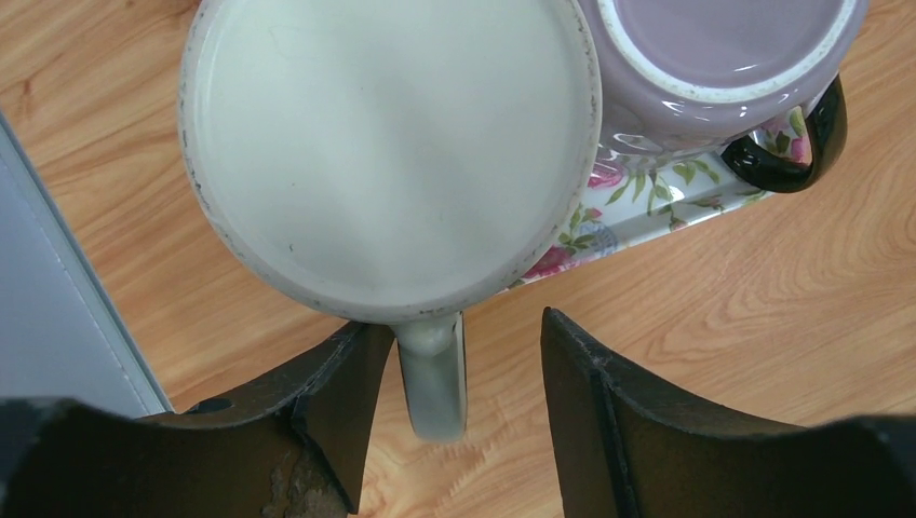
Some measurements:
In the photo, the floral tray near [670, 206] is found to the right of the gripper.
Laterally, the cream mug near [390, 151] lies away from the gripper tips by 16 mm to the left.
Measured from the fingertips, the purple mug near [725, 55] is 106 mm away.
Measured sideways from the fingers, the position of the handle near [432, 378] is 8 mm to the left.
The approach-axis offset between the TCP and the floral tray near [670, 206] is 72 mm.
